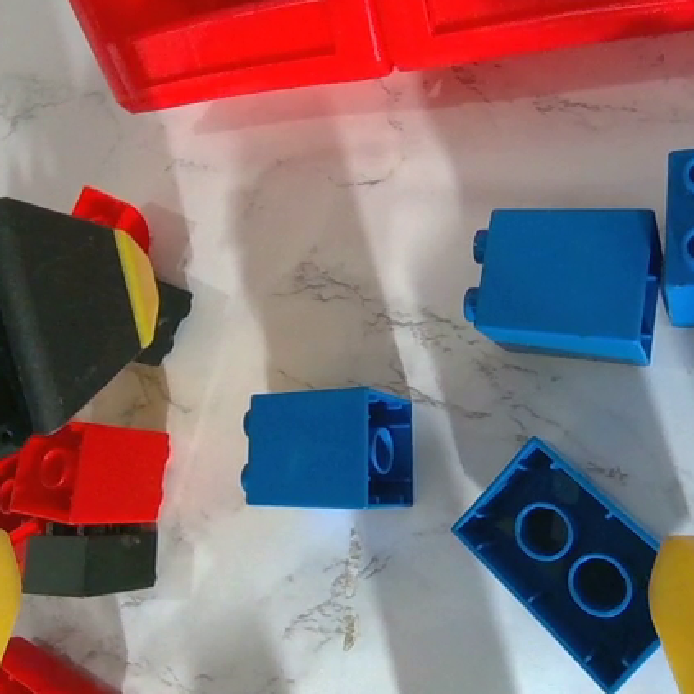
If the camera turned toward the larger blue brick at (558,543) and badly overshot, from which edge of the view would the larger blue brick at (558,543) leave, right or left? Left.
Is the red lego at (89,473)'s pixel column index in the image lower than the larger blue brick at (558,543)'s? Yes.
